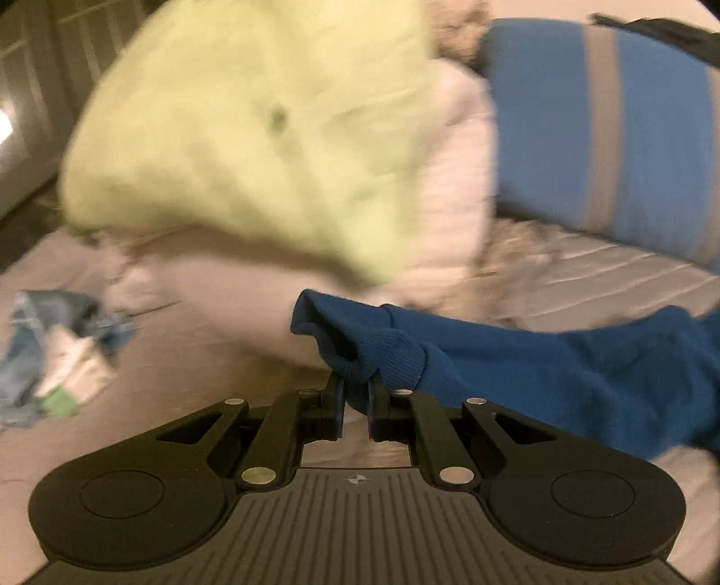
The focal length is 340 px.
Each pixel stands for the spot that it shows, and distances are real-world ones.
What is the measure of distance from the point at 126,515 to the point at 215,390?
31.0 centimetres

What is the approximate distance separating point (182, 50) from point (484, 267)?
34.5 cm

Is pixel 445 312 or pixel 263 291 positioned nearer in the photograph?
pixel 263 291

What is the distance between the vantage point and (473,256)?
350 millimetres

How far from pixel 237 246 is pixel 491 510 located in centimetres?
25.0

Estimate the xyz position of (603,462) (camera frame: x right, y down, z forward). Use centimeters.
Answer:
(5.6, 3.7, 5.4)

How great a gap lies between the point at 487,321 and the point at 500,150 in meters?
0.24

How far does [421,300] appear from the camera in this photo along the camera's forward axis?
33.4 cm

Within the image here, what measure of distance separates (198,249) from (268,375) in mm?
142

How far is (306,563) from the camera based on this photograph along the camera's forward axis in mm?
39

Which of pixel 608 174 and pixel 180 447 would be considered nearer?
pixel 180 447

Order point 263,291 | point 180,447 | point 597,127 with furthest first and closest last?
point 597,127, point 263,291, point 180,447

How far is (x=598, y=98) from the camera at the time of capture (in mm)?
277

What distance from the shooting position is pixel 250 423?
8.5 centimetres

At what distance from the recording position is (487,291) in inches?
12.93

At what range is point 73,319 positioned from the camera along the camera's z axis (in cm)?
39.1

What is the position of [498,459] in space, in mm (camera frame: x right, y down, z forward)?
(33, 37, 65)

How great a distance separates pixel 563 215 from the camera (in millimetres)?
385

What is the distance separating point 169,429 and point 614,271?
46.9cm

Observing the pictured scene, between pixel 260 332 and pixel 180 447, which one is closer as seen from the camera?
pixel 180 447

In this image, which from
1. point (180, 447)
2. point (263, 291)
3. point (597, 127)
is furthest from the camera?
point (597, 127)

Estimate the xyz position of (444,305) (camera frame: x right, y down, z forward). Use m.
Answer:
(0.088, 0.006, 0.325)

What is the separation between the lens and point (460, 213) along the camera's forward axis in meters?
0.32
